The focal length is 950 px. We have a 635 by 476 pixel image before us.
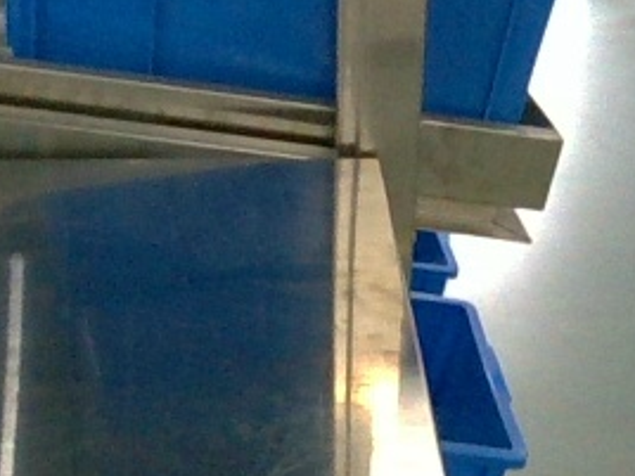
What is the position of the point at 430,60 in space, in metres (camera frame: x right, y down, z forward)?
(0.095, -0.150, 0.824)

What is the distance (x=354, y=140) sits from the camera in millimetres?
763

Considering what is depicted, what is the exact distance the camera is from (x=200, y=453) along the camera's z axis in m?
0.434

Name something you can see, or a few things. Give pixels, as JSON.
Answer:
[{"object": "small blue bin", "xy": [465, 401]}]

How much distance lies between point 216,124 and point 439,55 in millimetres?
198

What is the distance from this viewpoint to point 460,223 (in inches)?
34.51

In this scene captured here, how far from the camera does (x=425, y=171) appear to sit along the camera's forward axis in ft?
2.746

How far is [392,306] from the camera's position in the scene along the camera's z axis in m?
0.564

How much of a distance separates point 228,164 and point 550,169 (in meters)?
0.283

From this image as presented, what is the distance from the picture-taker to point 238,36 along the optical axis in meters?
0.824

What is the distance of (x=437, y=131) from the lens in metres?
0.826

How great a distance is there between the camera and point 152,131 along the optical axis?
0.785 m

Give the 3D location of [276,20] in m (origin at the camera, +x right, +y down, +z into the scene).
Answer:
(-0.036, -0.183, 0.817)
